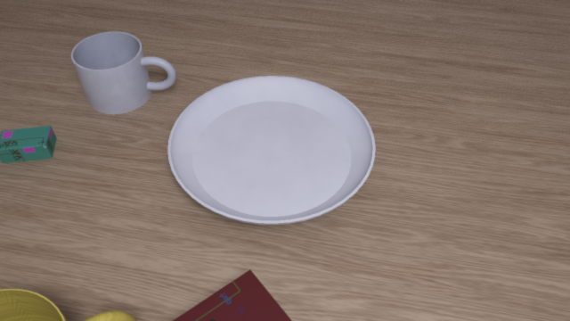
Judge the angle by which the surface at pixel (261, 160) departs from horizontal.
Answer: 0 degrees
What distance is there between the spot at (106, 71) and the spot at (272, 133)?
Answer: 0.191 m
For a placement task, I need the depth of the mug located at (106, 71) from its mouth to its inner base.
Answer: 0.058 m
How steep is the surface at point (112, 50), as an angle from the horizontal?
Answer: 90 degrees
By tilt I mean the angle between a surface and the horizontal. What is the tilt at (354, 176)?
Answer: 37 degrees
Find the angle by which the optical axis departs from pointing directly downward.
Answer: 43 degrees
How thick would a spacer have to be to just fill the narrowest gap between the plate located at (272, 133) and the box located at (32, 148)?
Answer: 0.128 m
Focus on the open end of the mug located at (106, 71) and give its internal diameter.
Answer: 0.073 m
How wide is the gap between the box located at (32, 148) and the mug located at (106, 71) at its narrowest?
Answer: 0.056 m
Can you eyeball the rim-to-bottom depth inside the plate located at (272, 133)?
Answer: 0.021 m
